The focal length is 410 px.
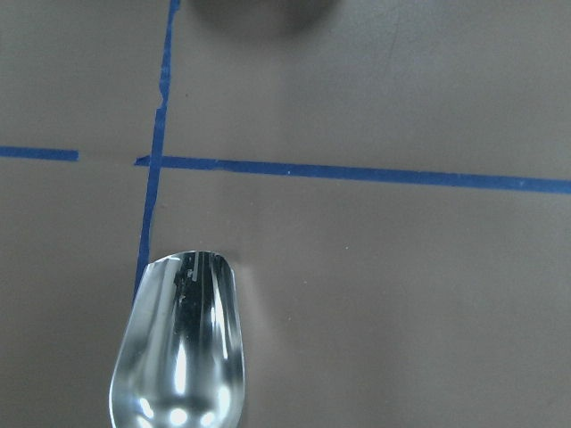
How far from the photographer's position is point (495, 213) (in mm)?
302

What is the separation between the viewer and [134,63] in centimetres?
35.6

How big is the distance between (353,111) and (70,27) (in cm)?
26.6

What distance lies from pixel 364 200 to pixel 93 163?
0.760 feet

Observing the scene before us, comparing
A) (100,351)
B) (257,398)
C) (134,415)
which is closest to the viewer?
(134,415)

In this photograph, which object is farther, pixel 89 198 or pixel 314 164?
pixel 89 198

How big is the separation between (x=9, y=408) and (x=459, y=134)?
1.426 ft

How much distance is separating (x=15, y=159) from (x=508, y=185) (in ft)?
1.347

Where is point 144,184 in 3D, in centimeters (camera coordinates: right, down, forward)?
(-11.9, -2.4, 34.6)

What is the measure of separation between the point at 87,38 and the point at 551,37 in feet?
1.245

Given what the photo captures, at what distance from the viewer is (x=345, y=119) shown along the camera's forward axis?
32.4 centimetres

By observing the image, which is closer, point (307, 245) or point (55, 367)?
point (307, 245)

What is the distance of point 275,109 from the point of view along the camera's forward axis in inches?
13.13

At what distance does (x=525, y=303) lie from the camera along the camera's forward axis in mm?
294

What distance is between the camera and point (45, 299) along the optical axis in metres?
0.354

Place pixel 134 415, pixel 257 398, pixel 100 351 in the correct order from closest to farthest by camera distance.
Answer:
1. pixel 134 415
2. pixel 257 398
3. pixel 100 351

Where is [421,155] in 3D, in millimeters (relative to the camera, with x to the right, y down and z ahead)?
(102, -43, 313)

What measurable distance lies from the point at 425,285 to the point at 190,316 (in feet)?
0.573

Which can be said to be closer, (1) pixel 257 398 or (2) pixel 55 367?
(1) pixel 257 398

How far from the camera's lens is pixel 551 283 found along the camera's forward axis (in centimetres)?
29.3

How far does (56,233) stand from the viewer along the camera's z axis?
0.356 metres

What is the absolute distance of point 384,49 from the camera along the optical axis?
32.3cm

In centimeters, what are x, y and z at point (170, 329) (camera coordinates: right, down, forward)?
(-8.5, 8.6, 30.2)
